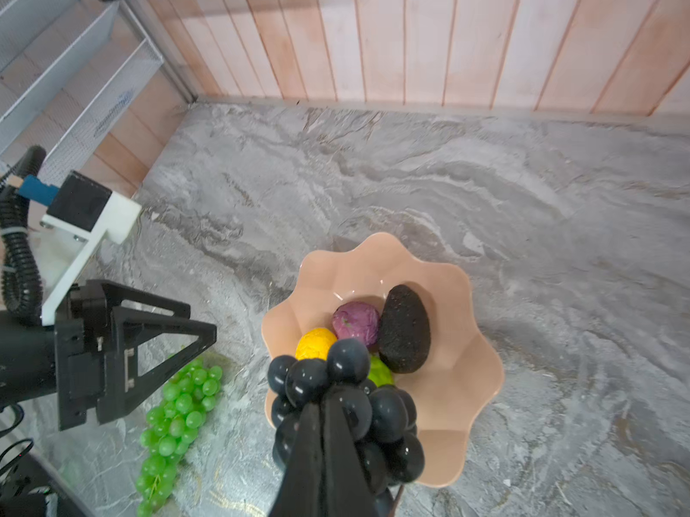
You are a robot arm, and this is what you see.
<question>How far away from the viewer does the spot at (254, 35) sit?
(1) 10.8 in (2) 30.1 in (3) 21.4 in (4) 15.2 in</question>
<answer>(3) 21.4 in</answer>
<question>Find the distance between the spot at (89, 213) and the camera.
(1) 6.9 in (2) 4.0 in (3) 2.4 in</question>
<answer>(1) 6.9 in</answer>
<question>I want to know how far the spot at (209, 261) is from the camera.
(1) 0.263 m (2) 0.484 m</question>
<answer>(2) 0.484 m</answer>
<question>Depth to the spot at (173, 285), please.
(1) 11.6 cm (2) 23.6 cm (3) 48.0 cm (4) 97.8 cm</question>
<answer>(3) 48.0 cm</answer>
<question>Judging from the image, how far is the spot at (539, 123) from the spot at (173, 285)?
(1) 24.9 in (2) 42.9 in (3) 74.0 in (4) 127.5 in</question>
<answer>(1) 24.9 in</answer>
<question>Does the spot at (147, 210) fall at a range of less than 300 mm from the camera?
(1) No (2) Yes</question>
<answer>(1) No</answer>
